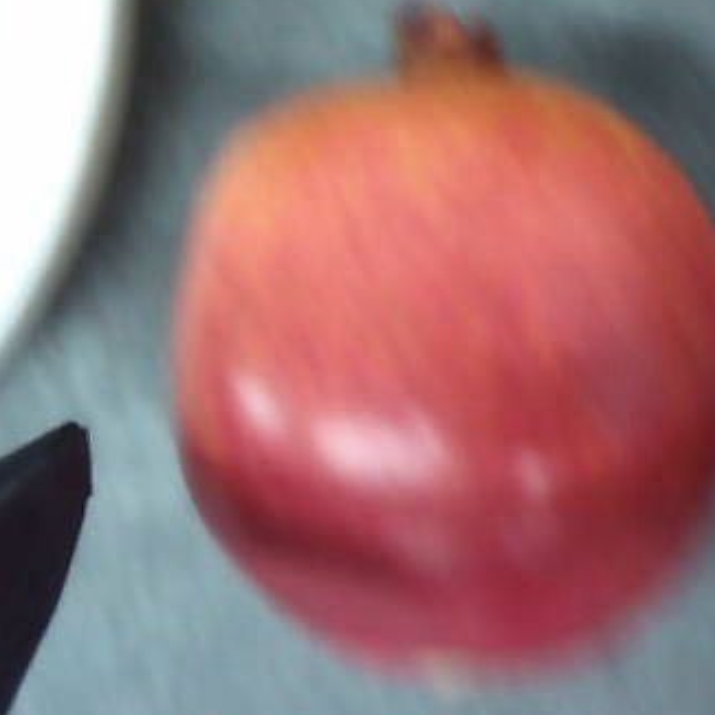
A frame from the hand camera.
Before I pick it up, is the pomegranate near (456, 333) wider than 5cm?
yes
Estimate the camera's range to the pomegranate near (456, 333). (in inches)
The z-distance from the camera to the pomegranate near (456, 333) is 4.3in.
